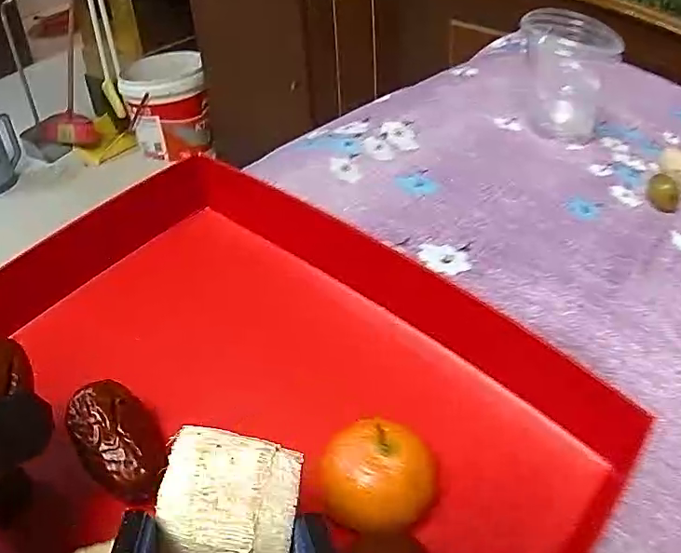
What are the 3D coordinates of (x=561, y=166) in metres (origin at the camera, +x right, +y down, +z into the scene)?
(0.154, -0.079, 0.371)

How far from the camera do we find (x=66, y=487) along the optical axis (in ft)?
0.560

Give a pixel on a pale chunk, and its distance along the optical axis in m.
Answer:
(230, 504), 0.112 m

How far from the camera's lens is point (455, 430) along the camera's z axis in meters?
0.201

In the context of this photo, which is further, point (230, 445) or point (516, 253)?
point (516, 253)

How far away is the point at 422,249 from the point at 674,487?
16.6cm

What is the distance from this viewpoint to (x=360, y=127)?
0.375m

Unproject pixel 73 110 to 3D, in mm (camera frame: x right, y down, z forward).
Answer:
(-1032, -714, 2074)

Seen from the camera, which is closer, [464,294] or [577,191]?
[464,294]

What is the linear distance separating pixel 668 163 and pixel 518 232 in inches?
6.28

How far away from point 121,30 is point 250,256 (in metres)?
1.947

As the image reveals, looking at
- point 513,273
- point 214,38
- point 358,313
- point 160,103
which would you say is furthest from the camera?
point 160,103

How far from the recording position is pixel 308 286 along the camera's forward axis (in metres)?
0.252

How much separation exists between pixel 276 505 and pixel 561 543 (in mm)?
115

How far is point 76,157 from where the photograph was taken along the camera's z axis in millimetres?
1988

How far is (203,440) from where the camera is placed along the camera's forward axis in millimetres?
121

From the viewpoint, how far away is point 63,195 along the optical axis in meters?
1.783

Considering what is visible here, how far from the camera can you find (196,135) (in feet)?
5.981
